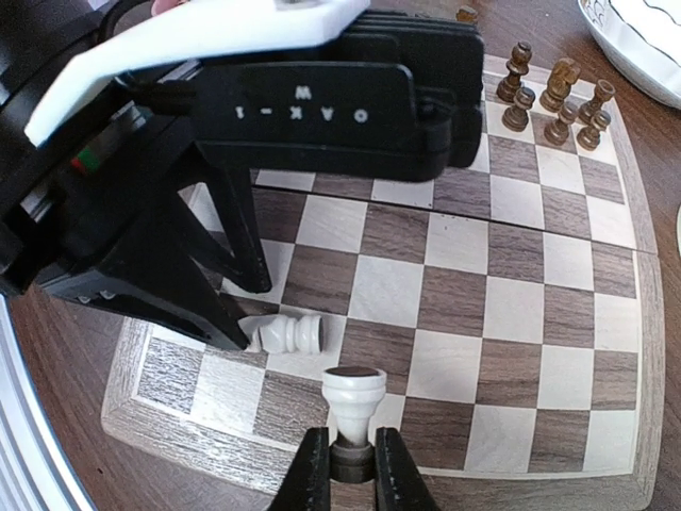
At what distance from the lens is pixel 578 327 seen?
0.485 ft

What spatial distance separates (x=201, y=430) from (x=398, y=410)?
0.087 metres

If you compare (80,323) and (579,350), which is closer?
(579,350)

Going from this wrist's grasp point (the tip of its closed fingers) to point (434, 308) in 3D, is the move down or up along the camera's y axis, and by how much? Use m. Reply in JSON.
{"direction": "up", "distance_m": 0.030}

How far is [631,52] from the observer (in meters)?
0.217

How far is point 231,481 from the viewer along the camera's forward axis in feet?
0.427

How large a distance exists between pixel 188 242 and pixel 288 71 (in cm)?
11.1

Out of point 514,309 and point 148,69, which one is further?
point 514,309

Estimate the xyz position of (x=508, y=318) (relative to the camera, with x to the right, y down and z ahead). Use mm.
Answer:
(74, 30, 152)

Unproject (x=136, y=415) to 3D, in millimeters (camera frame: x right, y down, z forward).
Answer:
(-100, 78, 141)

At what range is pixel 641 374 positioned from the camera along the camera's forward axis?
0.443ft

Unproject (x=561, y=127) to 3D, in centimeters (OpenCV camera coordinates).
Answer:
(12.8, -7.4, 18.0)

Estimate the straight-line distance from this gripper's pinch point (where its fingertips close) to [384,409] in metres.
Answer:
0.052

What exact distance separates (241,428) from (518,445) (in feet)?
0.399

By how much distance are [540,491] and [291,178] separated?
7.73 inches

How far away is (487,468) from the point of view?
0.128 m

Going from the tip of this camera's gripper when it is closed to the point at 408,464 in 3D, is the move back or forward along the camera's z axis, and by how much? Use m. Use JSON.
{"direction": "back", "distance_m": 0.020}

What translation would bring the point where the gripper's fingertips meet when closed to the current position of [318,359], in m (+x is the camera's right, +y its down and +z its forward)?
(-0.013, -0.009, 0.058)

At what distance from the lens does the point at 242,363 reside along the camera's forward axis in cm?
15.0

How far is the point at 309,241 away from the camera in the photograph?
0.560ft

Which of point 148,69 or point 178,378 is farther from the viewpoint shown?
point 178,378

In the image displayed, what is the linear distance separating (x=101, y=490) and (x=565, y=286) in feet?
0.915

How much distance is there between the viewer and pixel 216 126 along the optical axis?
5.6 cm

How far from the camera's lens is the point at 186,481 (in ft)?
0.490

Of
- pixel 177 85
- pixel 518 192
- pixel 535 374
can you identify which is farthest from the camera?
pixel 518 192

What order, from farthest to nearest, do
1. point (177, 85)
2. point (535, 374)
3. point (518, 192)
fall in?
point (518, 192)
point (535, 374)
point (177, 85)

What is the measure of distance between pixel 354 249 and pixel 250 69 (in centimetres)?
12.5
